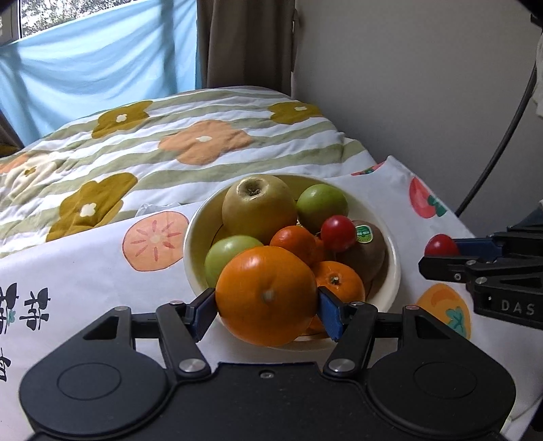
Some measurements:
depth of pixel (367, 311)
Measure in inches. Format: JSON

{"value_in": 3.8}

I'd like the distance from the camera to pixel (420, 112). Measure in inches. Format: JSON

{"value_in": 25.7}

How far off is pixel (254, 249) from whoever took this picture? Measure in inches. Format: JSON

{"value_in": 5.5}

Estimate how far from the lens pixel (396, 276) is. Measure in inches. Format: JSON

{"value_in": 8.1}

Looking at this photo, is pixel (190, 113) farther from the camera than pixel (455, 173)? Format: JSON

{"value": true}

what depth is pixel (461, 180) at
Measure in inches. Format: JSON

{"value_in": 23.6}

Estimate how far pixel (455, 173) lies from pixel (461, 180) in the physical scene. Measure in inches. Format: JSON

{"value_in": 1.2}

